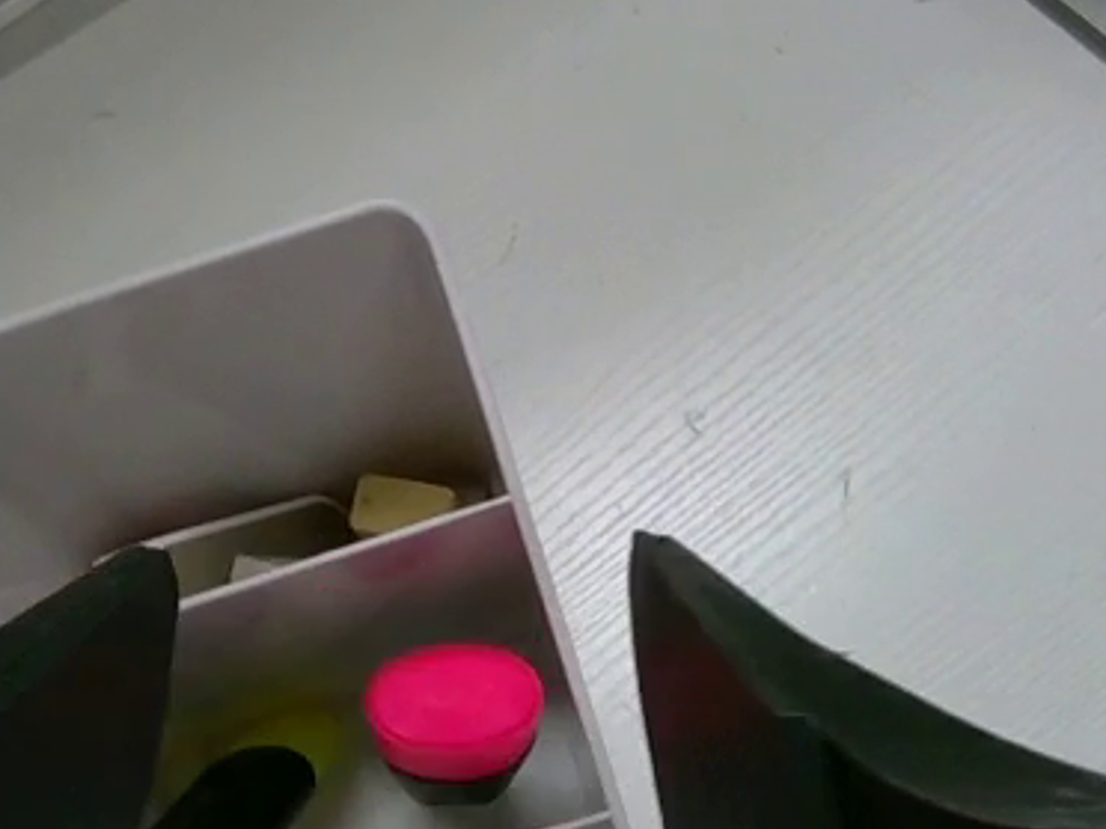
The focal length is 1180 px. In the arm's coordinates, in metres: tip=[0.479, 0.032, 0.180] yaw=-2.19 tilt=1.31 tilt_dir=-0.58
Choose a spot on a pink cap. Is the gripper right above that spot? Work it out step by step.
Pink cap: pixel (453, 735)
Spot straight below the gripper: (517, 750)
Error right in the image ≈ 0.000 m
Error up in the image ≈ -0.014 m
Image right, in the arm's axes = (cos(yaw), sin(yaw)) = (cos(-2.19), sin(-2.19)) = (-0.580, -0.814)
Image up, in the arm's axes = (-sin(yaw), cos(yaw)) = (0.814, -0.580)
Move = error right × image right + error up × image up = 0.000 × (-0.580, -0.814) + (-0.014) × (0.814, -0.580) = (-0.011, 0.008) m
New position = tip + move = (0.479, 0.032) + (-0.011, 0.008) = (0.468, 0.040) m
Distance to move = √((-0.011)² + 0.008²) = 0.014 m
Lined up (within 0.02 m)? 0.014 < 0.02, so yes
